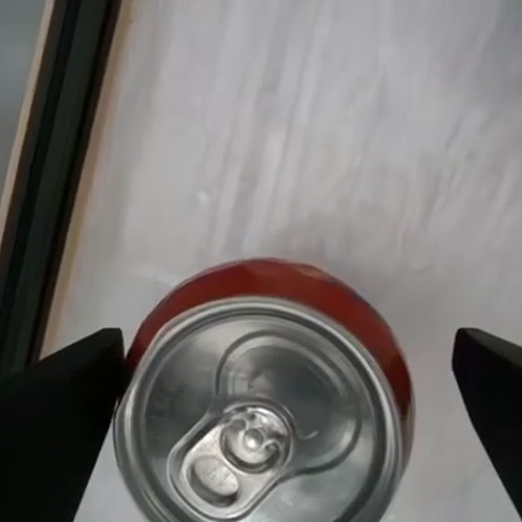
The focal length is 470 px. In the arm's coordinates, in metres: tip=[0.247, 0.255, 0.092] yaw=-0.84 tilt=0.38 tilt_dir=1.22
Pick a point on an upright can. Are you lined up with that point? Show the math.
Upright can: pixel (264, 406)
Spot straight below the gripper: (284, 347)
Offset right in the image ≈ -0.003 m
Offset up in the image ≈ -0.009 m
Image right, in the arm's axes = (cos(yaw), sin(yaw)) = (cos(-0.84), sin(-0.84)) = (0.667, -0.745)
Image up, in the arm's axes = (-sin(yaw), cos(yaw)) = (0.745, 0.667)
Move = offset right · image right + offset up · image up = -0.003 · (0.667, -0.745) + (-0.009) · (0.745, 0.667) = (-0.009, -0.004) m
Goal = tip + move = (0.247, 0.255) + (-0.009, -0.004) = (0.238, 0.251) m
Distance to move = √((-0.009)² + (-0.004)²) = 0.010 m
Lined up (within 0.02 m)? 0.010 < 0.02, so yes
